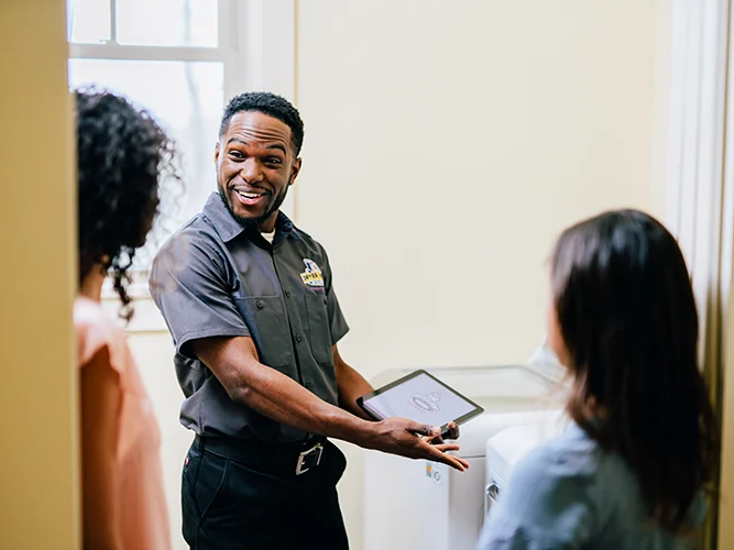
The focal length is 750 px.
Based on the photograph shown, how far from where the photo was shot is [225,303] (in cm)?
133

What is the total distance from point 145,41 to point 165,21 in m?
0.09

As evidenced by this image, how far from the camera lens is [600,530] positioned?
0.80m

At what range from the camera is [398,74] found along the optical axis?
83.1 inches

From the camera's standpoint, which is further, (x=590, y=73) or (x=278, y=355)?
(x=590, y=73)

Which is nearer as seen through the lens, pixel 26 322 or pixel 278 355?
pixel 26 322

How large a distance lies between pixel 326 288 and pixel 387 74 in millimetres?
812

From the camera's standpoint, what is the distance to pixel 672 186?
0.96 m

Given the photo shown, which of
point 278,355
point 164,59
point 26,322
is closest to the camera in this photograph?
point 26,322

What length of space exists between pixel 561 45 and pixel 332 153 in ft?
2.46

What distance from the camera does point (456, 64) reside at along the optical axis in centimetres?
214

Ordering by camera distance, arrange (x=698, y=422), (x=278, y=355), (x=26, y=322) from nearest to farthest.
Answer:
(x=26, y=322) < (x=698, y=422) < (x=278, y=355)

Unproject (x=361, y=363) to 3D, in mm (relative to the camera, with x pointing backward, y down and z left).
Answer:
(-2174, 258, 16)

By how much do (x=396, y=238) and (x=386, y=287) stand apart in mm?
147

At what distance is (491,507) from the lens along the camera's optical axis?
159 centimetres

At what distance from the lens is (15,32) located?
0.62 metres

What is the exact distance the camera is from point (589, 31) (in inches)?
86.6

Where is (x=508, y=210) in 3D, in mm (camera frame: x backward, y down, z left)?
(-2220, -191, -421)

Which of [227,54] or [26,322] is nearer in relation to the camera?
[26,322]

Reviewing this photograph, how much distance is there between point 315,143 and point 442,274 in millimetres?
531

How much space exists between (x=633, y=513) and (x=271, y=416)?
685 mm

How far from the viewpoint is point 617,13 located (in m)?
2.20

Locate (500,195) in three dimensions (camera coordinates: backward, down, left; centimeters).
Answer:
(-221, -24, -39)
